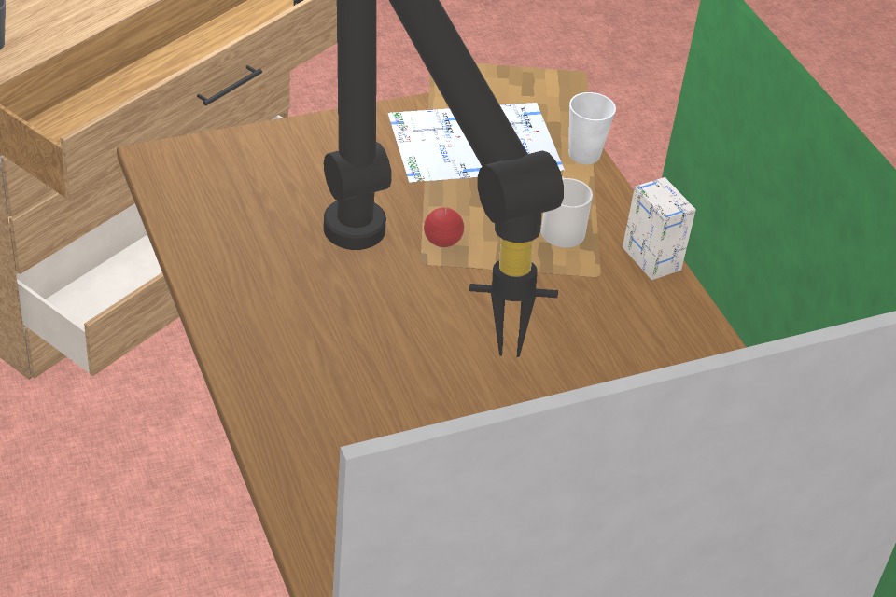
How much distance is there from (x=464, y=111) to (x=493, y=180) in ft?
0.418

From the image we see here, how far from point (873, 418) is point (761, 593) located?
0.367m

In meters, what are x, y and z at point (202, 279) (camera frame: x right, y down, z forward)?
(-0.416, -0.032, 2.765)

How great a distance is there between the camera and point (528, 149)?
10.138ft

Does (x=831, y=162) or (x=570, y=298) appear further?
(x=831, y=162)

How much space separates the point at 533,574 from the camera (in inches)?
84.13

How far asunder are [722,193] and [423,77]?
160.7cm

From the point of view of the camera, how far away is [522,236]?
2.252m

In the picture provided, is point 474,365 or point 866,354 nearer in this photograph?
point 866,354

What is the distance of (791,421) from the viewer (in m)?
2.123

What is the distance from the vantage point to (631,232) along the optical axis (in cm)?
286.7

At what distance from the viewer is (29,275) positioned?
3683 millimetres

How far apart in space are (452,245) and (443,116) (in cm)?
38.8

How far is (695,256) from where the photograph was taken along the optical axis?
3569 mm

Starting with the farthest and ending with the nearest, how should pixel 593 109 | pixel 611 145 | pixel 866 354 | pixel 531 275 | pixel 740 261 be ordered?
pixel 611 145, pixel 740 261, pixel 593 109, pixel 531 275, pixel 866 354

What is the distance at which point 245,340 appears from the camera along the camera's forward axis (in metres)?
2.669

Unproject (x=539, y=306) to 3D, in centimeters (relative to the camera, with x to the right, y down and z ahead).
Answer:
(15.5, 1.4, 278.2)
